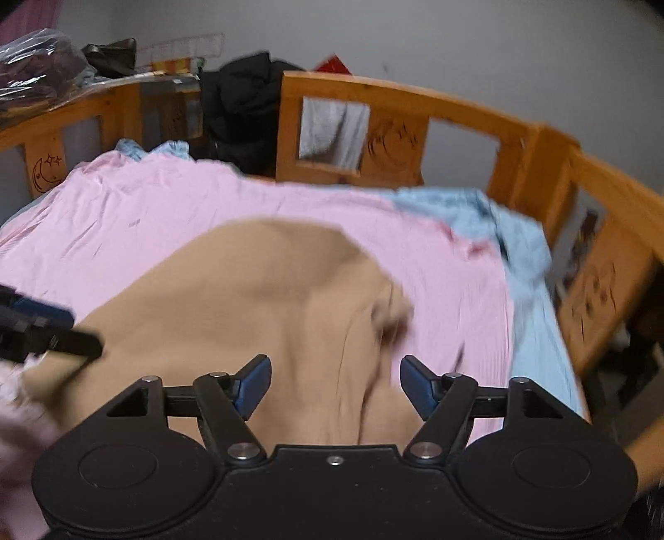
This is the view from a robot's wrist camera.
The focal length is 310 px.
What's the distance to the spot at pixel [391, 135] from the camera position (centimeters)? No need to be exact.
55 cm
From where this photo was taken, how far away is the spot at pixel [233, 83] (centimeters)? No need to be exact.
78 cm
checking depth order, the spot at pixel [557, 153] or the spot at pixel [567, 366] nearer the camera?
The spot at pixel [567, 366]
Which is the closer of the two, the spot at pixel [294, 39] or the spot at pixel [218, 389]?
The spot at pixel [218, 389]
